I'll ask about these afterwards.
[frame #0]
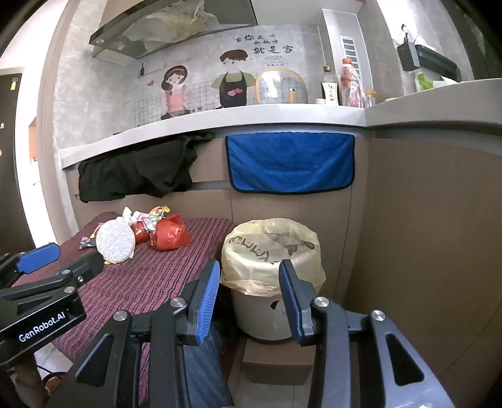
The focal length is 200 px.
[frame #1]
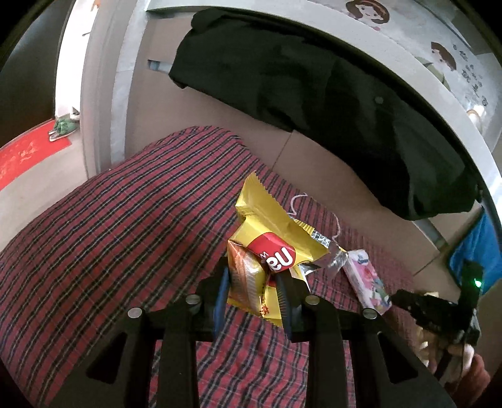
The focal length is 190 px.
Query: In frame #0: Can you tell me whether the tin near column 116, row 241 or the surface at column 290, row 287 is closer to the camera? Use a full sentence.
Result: Comparing how far the tin near column 116, row 241 and the surface at column 290, row 287 are from the camera, the nearer is the surface at column 290, row 287.
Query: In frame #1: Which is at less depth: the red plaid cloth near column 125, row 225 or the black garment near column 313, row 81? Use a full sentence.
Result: Depth-wise, of the red plaid cloth near column 125, row 225 and the black garment near column 313, row 81, the nearer is the red plaid cloth.
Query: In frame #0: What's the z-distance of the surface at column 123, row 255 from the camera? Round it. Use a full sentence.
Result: The distance between the camera and the surface at column 123, row 255 comes out to 15 inches.
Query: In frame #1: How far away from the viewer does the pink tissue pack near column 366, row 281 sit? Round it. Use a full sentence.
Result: The depth at the pink tissue pack near column 366, row 281 is 9 inches.
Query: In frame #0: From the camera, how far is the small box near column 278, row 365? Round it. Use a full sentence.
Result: The range from the camera to the small box near column 278, row 365 is 15 inches.
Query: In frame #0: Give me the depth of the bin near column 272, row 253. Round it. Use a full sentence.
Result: From where the picture was taken, the bin near column 272, row 253 is about 15 inches away.
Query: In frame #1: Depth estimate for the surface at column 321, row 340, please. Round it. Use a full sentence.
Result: Looking through the camera, the surface at column 321, row 340 is about 2 inches away.
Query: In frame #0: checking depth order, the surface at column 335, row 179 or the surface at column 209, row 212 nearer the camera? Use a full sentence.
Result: Between the surface at column 335, row 179 and the surface at column 209, row 212, the one more in the foreground is the surface at column 335, row 179.
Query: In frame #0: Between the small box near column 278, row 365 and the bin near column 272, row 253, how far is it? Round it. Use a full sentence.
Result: The distance of the bin near column 272, row 253 from the small box near column 278, row 365 is about 12 inches.
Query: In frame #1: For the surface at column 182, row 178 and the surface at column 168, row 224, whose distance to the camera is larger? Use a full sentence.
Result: Out of the surface at column 182, row 178 and the surface at column 168, row 224, the one further from the camera is the surface at column 182, row 178.
